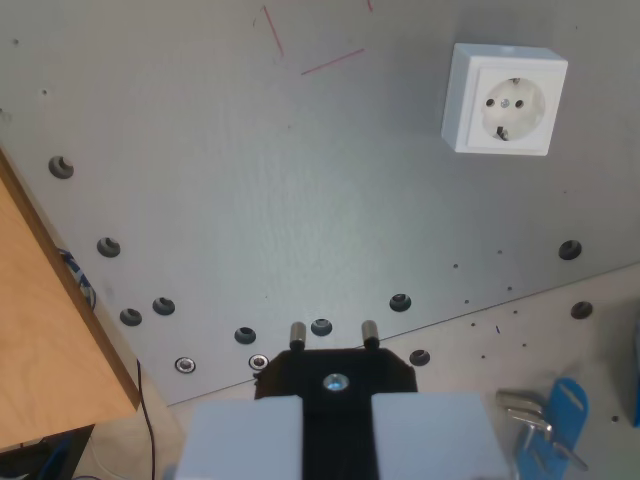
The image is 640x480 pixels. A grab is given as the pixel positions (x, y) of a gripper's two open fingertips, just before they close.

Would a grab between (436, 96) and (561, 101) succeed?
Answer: Yes

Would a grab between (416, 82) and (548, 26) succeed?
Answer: No

